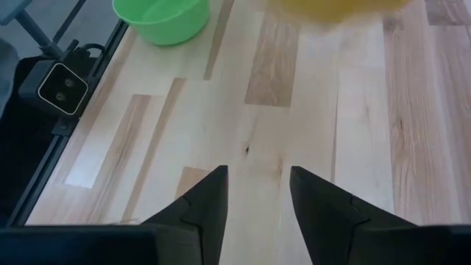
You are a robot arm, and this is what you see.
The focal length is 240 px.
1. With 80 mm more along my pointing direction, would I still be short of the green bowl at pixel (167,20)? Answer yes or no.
yes
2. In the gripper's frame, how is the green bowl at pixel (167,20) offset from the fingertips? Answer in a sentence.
The fingertips will meet the green bowl at pixel (167,20) after a gripper-frame move of 86 mm to the left, 80 mm up and 188 mm forward.
